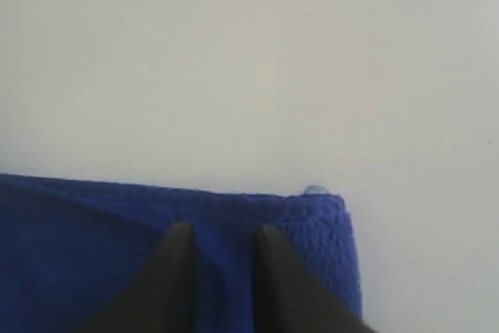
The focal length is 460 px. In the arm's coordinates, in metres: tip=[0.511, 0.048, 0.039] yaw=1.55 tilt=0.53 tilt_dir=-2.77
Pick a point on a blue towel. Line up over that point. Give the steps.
Blue towel: at (25, 254)
Spot straight below the gripper: (231, 251)
Offset right in the picture ≈ -0.068 m
Offset up in the picture ≈ -0.003 m
Picture right, in the arm's axes = (cos(yaw), sin(yaw)) = (cos(1.55), sin(1.55)) = (0.021, 1.000)
Picture up, in the arm's axes = (-sin(yaw), cos(yaw)) = (-1.000, 0.021)
Move = offset right * picture right + offset up * picture up = -0.068 * (0.021, 1.000) + (-0.003) * (-1.000, 0.021) = (0.002, -0.068) m
New position = tip + move = (0.511, 0.048) + (0.002, -0.068) = (0.513, -0.020) m
Length of the move = sqrt(0.002^2 + (-0.068)^2) = 0.068 m
Lined up before moving (within 0.02 m)? 0.068 >= 0.02, so no
